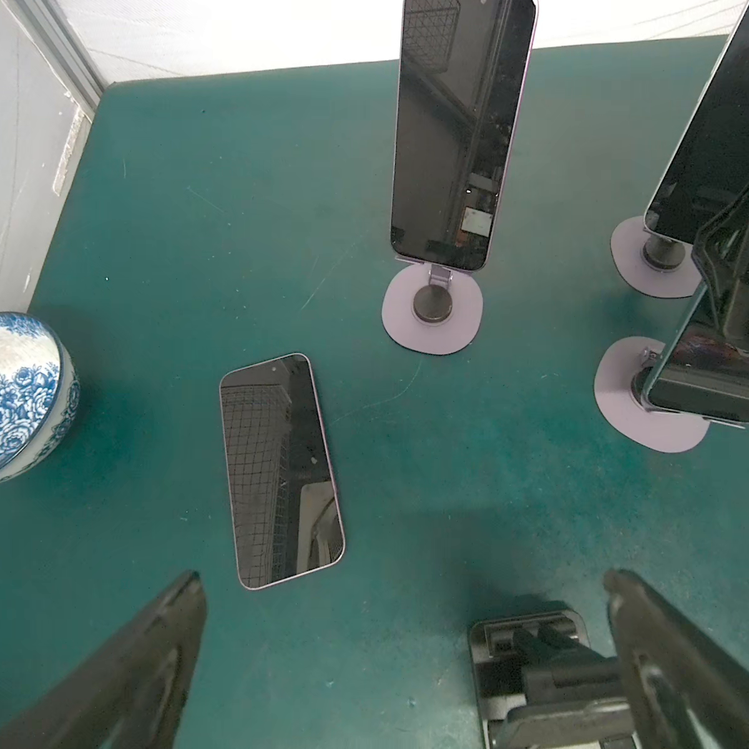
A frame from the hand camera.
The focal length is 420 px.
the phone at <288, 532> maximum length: 149 mm.
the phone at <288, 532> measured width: 70 mm.
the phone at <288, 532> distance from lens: 277 mm.
